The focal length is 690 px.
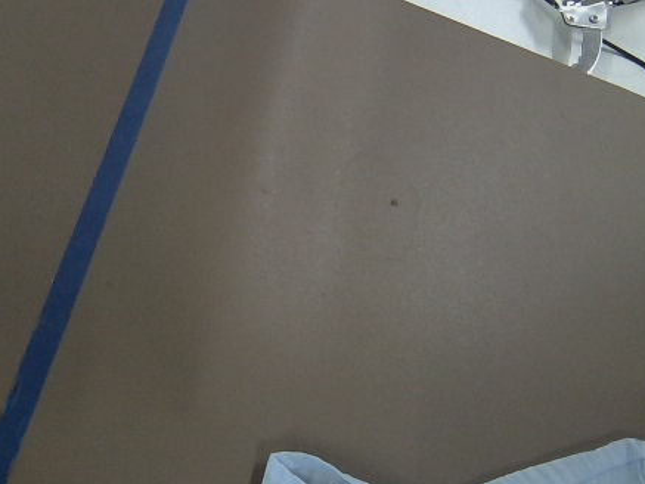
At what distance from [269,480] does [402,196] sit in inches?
5.45

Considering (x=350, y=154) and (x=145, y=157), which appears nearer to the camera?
(x=145, y=157)

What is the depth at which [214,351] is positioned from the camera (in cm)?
25.9

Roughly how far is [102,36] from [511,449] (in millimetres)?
245

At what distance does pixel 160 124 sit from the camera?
0.286 metres

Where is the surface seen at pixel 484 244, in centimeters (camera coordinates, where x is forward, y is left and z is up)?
(31.8, -7.4, -0.1)

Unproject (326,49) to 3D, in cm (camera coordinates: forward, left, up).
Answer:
(32.9, -0.2, 9.2)

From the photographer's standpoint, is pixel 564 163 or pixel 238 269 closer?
pixel 238 269

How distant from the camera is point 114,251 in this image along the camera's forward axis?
260 mm

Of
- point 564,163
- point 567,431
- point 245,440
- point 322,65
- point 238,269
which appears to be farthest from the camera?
point 564,163

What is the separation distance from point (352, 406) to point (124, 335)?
0.092 m

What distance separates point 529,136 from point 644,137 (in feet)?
0.238

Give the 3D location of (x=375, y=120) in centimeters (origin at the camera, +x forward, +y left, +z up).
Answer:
(32.3, -2.5, 5.7)

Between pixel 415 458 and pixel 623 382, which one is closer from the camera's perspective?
pixel 415 458

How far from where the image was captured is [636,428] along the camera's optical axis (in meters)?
0.309

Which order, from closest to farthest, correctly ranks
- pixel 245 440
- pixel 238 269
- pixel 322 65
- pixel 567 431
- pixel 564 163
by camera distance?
pixel 245 440
pixel 238 269
pixel 567 431
pixel 322 65
pixel 564 163

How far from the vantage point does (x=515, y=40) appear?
0.524 metres

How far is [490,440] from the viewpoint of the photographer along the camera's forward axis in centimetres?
28.4

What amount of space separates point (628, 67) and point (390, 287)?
1.202ft

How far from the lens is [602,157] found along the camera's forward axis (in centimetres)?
36.2

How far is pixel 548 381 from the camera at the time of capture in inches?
11.92

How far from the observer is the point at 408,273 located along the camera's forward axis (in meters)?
0.299

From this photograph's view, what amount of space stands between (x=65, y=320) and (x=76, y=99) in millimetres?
94
